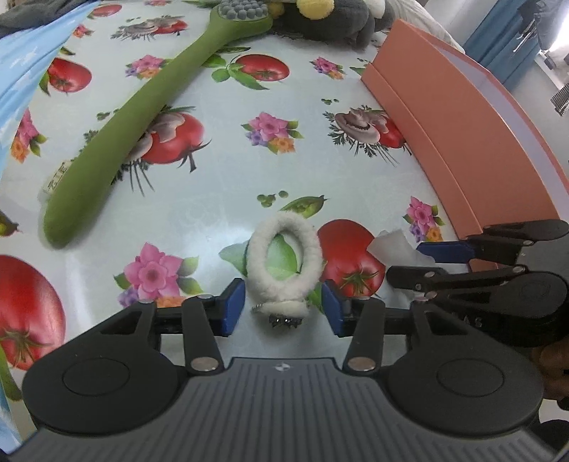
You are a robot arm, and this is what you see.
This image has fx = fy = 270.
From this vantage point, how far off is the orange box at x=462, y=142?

approx. 0.231 meters

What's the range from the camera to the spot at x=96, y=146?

approx. 0.158 meters

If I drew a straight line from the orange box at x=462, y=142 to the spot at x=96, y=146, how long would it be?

approx. 0.344 meters

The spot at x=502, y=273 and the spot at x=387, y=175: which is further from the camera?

the spot at x=387, y=175

